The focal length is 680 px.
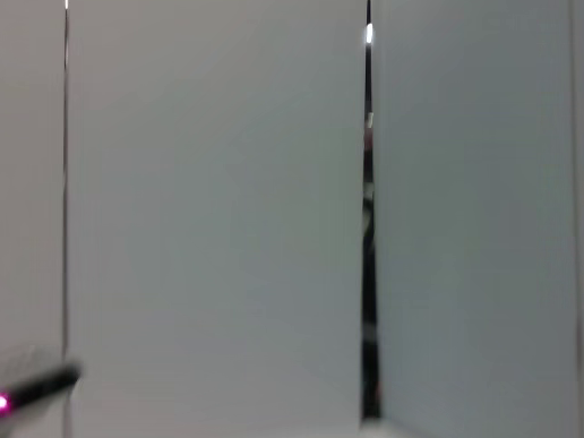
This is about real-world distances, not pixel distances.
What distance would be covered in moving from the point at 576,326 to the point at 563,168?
152 mm

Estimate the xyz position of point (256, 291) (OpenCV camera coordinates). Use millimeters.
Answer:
(-47, 97, 915)

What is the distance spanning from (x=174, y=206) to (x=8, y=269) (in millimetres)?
201

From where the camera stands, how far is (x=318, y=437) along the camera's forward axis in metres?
0.917

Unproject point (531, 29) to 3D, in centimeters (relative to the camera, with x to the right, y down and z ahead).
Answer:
(24.3, -19.2, 68.9)

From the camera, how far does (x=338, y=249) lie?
3.170 feet

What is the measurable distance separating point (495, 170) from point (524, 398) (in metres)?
0.247

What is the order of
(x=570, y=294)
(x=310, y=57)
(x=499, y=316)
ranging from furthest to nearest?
(x=310, y=57), (x=499, y=316), (x=570, y=294)

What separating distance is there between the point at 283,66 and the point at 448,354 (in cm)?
43.7

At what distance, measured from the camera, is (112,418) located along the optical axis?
84.4 cm

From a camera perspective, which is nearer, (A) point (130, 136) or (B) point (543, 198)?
(B) point (543, 198)

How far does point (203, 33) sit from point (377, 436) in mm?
576

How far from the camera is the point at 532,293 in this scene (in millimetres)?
699

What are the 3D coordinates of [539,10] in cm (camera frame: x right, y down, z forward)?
(24.7, -20.8, 67.8)

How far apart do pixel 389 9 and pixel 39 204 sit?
0.522 m

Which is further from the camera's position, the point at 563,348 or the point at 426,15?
the point at 426,15

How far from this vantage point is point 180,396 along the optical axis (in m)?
0.876

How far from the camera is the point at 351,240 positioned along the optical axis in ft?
3.195

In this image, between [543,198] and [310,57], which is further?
[310,57]

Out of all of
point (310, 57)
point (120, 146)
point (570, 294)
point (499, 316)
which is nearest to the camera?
point (570, 294)

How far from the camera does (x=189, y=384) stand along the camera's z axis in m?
0.881

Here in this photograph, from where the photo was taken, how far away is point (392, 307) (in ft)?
3.170

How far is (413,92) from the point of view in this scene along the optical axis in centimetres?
89.6
